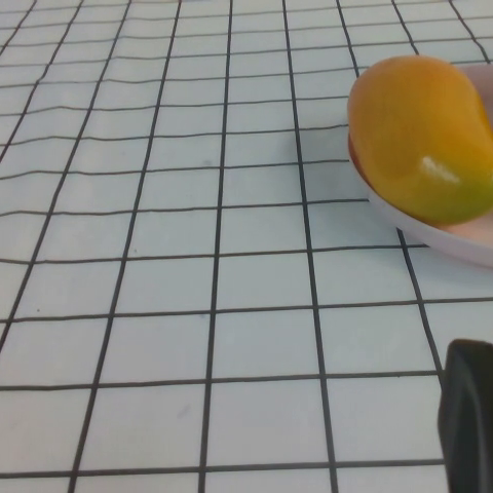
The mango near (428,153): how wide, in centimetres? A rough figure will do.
7cm.
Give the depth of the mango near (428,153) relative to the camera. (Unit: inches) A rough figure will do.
11in.
